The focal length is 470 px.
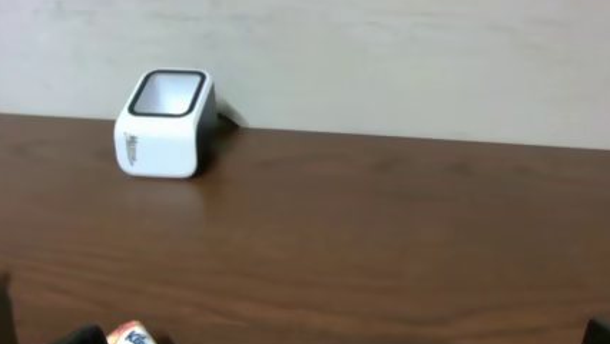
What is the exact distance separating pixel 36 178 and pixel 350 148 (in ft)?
1.150

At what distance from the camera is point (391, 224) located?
0.426 m

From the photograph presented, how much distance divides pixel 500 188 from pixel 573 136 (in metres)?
0.166

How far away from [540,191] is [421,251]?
0.589 ft

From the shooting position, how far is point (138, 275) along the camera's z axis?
0.370 meters

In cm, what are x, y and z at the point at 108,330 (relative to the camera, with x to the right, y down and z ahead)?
(-13.4, 10.8, 32.0)

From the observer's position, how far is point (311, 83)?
592 mm

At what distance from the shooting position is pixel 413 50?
55.3cm

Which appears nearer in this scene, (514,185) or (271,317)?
(271,317)

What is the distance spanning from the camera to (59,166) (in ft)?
1.774

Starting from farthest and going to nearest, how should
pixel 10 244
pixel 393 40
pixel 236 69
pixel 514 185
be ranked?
pixel 236 69 > pixel 393 40 > pixel 514 185 > pixel 10 244

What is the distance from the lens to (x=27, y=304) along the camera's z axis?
344mm

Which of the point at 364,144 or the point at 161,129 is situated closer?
the point at 161,129

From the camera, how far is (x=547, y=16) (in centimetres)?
51.1

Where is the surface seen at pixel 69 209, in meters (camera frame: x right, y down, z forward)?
(-0.225, 0.037, 0.460)

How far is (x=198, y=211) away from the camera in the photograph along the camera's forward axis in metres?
0.453

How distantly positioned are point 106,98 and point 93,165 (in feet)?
0.472

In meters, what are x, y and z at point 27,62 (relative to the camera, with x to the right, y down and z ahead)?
(-0.366, -0.144, 0.647)

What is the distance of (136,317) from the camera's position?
330 mm

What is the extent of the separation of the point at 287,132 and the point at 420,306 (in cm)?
34.0

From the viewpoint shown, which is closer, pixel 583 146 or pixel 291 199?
pixel 291 199

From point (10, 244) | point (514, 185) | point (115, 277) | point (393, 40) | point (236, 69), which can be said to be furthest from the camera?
point (236, 69)

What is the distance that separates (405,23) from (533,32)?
0.145 m
